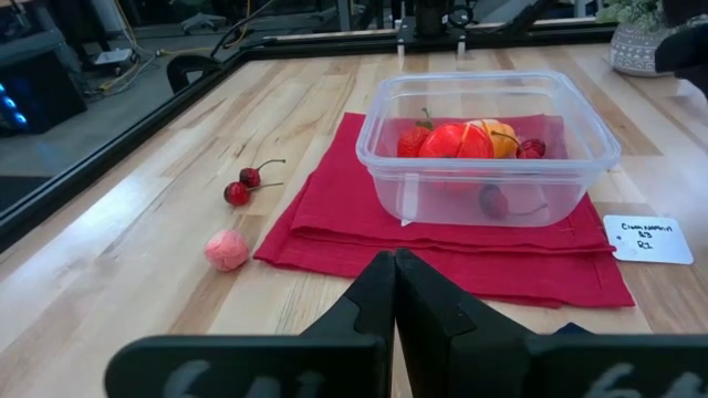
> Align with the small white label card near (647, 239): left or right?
right
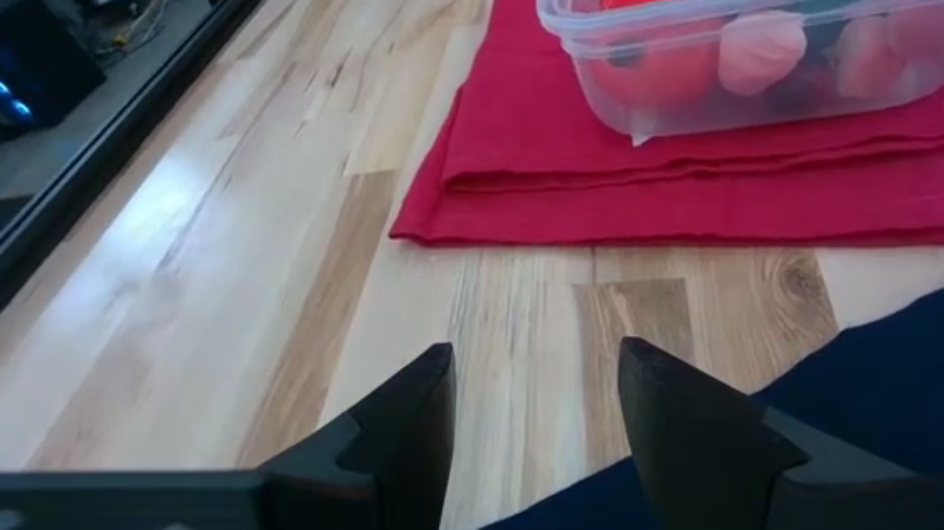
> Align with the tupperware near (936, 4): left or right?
right
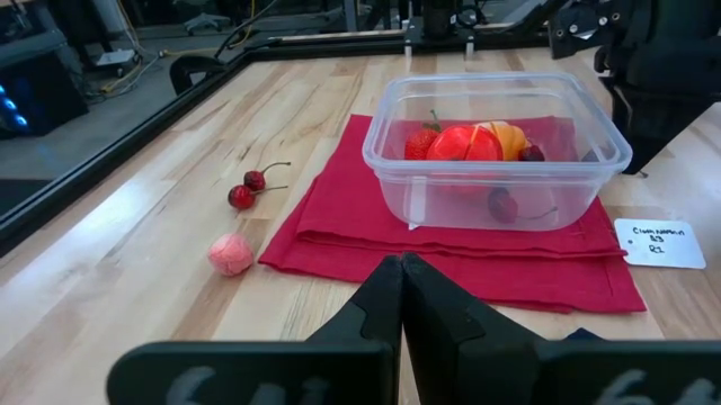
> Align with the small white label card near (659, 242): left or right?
right
